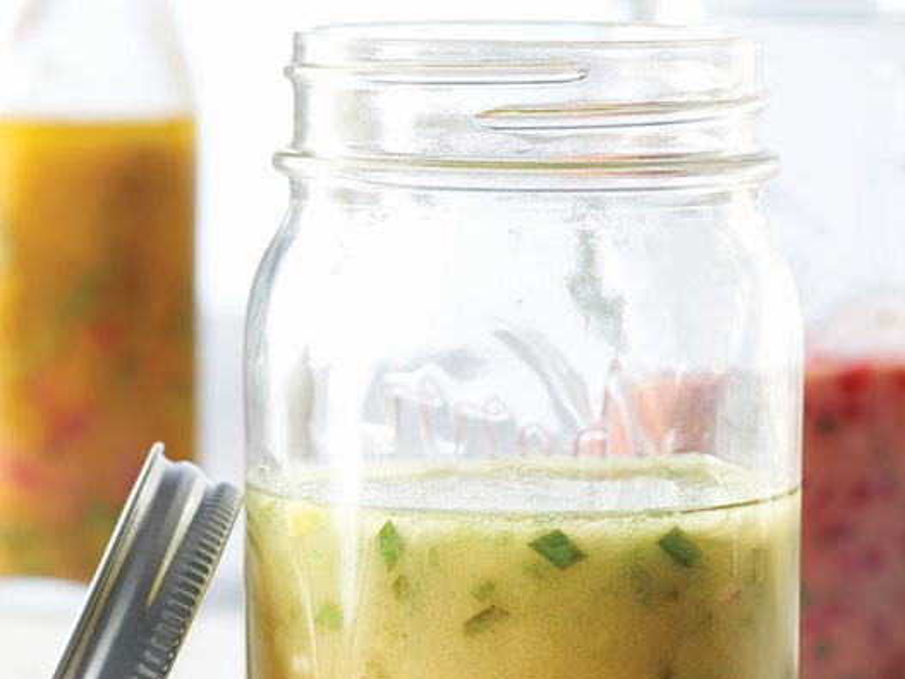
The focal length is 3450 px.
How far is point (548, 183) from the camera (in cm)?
49.1
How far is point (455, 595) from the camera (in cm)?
48.5
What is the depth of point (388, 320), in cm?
50.1
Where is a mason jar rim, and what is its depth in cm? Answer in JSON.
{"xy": [528, 103], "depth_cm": 48.8}
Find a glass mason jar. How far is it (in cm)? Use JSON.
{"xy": [521, 499], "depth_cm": 49.5}
